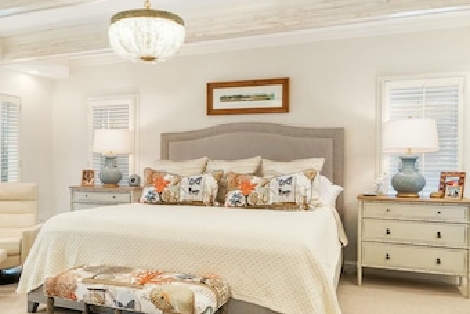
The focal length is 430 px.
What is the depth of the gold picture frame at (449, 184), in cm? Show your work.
Endpoints: (438, 184), (465, 184)
Physical size ≈ 24.6 cm
Size in pixels = 465 - 438 = 27 px
Distance = focal length · physical size / size in pixels = 430 · 24.6 / 27 = 391.8 cm
